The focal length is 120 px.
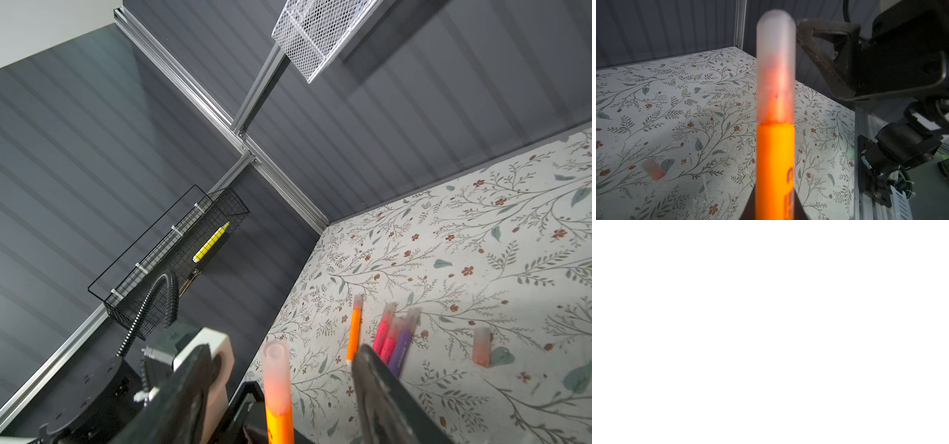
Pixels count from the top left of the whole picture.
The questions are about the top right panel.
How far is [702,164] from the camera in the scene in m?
0.244

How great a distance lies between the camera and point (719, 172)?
242 mm

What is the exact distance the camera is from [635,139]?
24.2 centimetres

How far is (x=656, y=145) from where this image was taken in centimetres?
24.5

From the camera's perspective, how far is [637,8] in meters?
0.369

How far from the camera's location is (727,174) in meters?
0.243

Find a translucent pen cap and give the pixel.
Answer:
(775,66)

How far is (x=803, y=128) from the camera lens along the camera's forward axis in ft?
1.292

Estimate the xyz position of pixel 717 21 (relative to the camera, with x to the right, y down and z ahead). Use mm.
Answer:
(-266, -401, 599)

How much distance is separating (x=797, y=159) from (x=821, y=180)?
68mm

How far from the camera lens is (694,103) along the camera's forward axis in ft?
1.133

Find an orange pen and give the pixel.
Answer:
[774,161]

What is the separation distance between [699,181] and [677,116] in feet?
0.539

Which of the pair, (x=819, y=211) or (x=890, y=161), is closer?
(x=819, y=211)

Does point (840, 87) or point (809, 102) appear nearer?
point (840, 87)

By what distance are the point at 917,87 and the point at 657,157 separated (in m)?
0.357

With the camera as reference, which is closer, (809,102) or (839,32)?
(839,32)

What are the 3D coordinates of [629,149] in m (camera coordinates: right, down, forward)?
(-0.264, 0.069, 0.228)

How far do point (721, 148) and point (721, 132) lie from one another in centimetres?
4.0
